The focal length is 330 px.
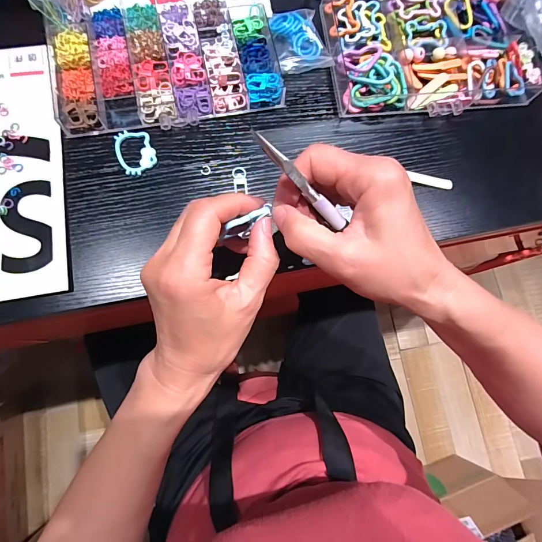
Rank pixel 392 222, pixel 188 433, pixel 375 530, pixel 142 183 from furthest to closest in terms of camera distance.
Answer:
pixel 188 433
pixel 142 183
pixel 375 530
pixel 392 222

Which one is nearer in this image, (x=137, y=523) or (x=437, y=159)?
(x=137, y=523)

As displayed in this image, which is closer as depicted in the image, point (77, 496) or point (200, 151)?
point (77, 496)

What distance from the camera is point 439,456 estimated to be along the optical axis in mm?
992

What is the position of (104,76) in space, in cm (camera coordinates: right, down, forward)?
(-15.6, -18.2, 30.8)

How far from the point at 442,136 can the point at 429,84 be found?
2.12 inches

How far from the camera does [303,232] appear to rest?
20.0cm

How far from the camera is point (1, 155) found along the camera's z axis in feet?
0.96

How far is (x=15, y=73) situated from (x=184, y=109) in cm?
16.2

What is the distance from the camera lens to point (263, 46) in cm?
32.9

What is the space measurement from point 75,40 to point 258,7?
177 mm

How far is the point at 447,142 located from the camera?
0.34m

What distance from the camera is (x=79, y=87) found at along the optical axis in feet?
1.01

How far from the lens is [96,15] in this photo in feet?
1.05

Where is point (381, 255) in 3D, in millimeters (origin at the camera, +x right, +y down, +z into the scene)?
(64, -9, 193)

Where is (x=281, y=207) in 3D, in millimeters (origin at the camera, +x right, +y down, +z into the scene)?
(6, -41, 218)

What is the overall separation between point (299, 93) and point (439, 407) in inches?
40.90

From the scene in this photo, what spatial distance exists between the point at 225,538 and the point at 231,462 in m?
0.15

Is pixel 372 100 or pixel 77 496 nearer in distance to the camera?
pixel 77 496

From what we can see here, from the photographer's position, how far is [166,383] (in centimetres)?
22.3

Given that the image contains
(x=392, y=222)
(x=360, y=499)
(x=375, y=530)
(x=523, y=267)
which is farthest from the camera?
(x=523, y=267)

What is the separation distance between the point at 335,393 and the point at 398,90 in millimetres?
387

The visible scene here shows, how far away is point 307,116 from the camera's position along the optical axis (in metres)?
0.33
